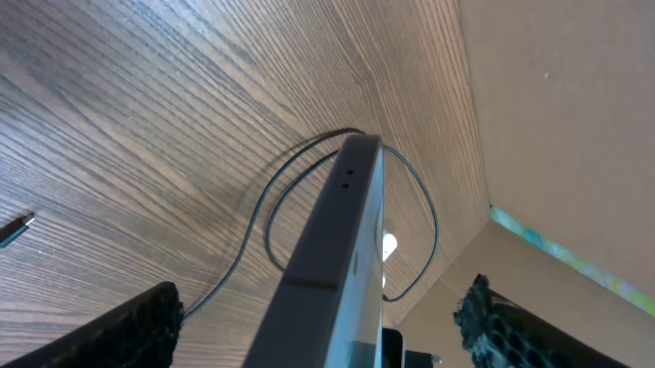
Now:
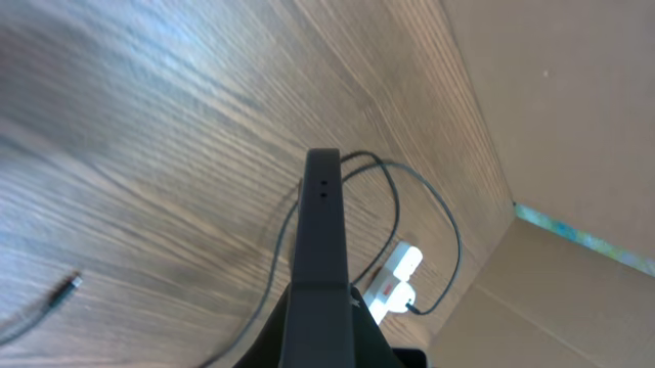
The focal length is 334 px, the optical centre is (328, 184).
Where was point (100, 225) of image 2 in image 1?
[63, 163]
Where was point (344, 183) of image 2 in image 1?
[330, 158]
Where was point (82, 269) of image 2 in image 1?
[37, 209]
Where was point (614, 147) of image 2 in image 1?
[597, 159]
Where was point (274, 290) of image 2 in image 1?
[245, 260]
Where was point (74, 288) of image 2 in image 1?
[26, 229]
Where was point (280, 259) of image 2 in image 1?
[256, 228]
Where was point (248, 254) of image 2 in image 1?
[222, 218]
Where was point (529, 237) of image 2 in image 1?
[500, 240]
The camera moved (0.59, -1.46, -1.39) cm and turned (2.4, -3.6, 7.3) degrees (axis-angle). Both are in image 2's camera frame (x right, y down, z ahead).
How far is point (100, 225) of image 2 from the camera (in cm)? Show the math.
In image 1: (63, 163)
Lens distortion: small
Corrected for the turn = (63, 163) rotated by (-2.4, 3.6, -7.3) degrees = (96, 209)
Disparity in y = 209 - 225 = -16 px
Pixels from centre = 209 - 184 = 25 px
Depth = (focal length * move down - pixels from centre * move ahead) / disparity = (334 * (-1.46) - 25 * (-1.39)) / (-16) = (-487.64 - (-34.75)) / (-16) = -452.89 / (-16) = 28.3 cm
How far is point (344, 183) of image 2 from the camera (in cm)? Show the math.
In image 1: (330, 158)
Lens distortion: small
Corrected for the turn = (330, 158) rotated by (-2.4, 3.6, -7.3) degrees = (349, 171)
Disparity in y = 171 - 183 = -12 px
Pixels from centre = 171 - 184 = -13 px
Depth = (focal length * move down - pixels from centre * move ahead) / disparity = (334 * (-1.46) - (-13) * (-1.39)) / (-12) = (-487.64 - 18.07) / (-12) = -505.71 / (-12) = 42.1 cm
